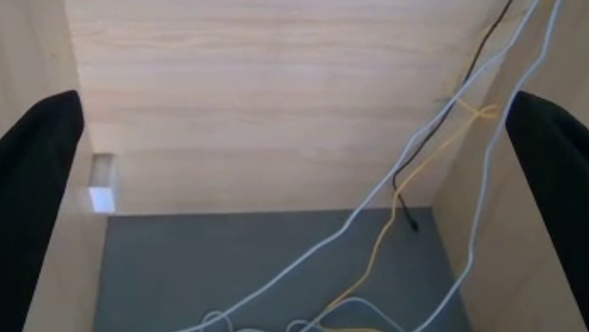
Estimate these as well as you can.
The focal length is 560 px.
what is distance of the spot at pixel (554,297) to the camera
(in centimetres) 96.7
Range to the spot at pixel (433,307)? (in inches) 48.8
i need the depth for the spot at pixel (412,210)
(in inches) 54.0
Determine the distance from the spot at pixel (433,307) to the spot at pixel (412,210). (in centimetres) 23.3
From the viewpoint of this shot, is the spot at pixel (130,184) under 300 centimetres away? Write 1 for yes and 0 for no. 1
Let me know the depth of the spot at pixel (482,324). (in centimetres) 118.2
